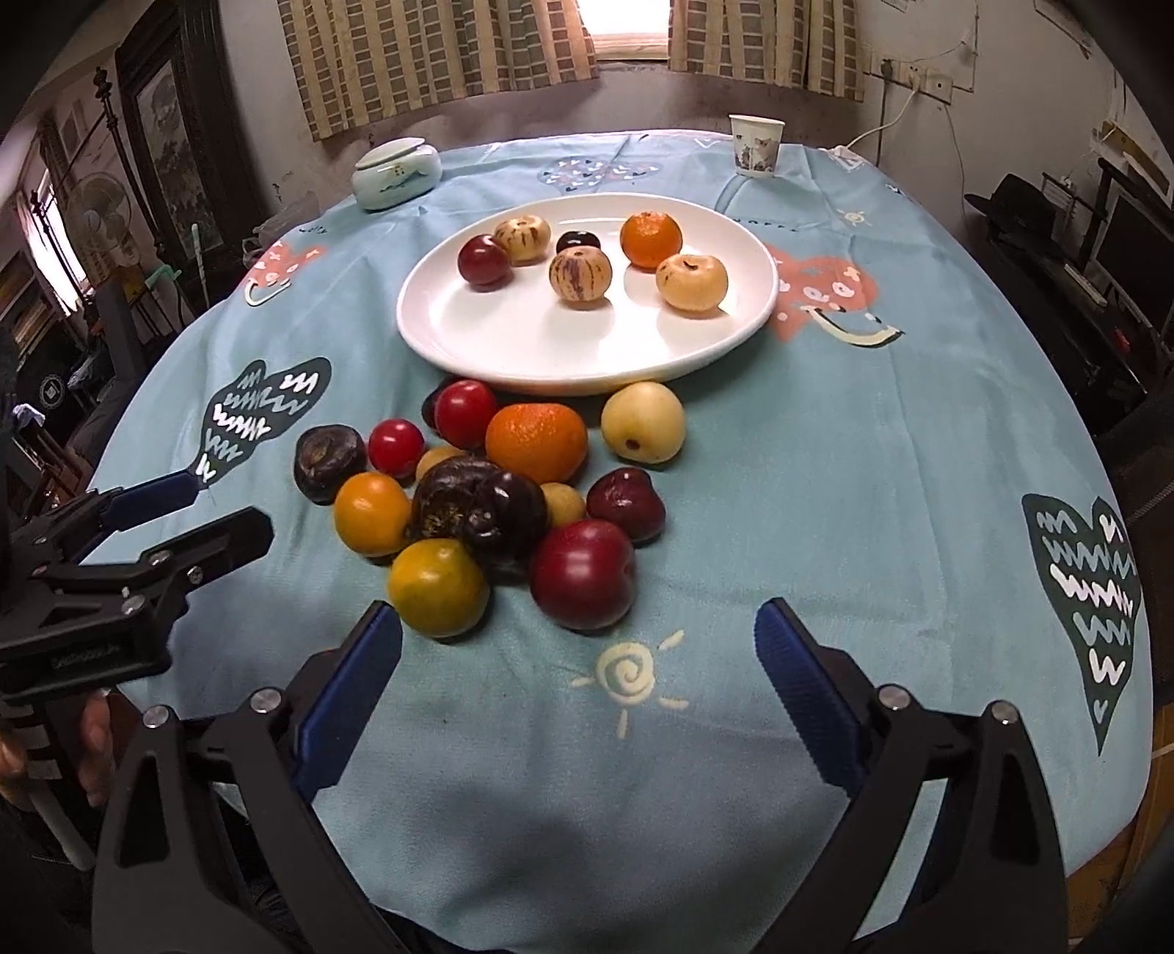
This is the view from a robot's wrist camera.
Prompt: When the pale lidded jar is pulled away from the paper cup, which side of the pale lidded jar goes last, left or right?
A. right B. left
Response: A

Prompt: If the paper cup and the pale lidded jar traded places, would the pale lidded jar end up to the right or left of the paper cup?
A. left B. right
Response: B

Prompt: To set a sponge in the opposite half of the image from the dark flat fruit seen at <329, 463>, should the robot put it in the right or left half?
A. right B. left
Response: A

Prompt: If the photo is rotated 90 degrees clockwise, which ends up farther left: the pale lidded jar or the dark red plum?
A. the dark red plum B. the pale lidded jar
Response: A

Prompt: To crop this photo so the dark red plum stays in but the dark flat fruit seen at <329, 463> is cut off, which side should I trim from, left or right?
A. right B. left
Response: B

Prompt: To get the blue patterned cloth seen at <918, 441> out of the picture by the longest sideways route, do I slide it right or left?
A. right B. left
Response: B

